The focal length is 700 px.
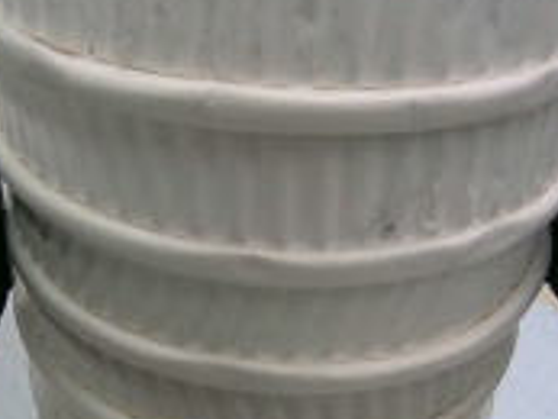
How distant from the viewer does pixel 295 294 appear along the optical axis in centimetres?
7.2

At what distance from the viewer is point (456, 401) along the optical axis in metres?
0.091

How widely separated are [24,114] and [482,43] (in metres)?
0.046

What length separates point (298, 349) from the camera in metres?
0.076

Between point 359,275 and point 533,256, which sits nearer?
point 359,275

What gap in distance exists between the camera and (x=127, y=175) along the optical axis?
6.7cm

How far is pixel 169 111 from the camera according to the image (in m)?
0.061

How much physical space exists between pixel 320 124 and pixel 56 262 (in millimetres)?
38

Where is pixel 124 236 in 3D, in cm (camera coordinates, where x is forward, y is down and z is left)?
(7.0, 0.3, 1.6)

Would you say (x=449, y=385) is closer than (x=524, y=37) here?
No

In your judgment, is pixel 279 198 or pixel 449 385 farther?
pixel 449 385

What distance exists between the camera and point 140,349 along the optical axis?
0.077 meters

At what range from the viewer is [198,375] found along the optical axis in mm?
77

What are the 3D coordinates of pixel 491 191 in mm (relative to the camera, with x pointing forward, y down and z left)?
(73, -2, -21)

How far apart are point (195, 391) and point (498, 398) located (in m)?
0.359

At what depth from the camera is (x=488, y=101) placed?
0.065 metres

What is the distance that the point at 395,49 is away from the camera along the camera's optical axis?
61 mm

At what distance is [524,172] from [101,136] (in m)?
0.043

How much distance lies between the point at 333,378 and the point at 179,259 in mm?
22

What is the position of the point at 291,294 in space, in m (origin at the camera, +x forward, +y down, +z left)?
(0.072, 0.009, -0.001)
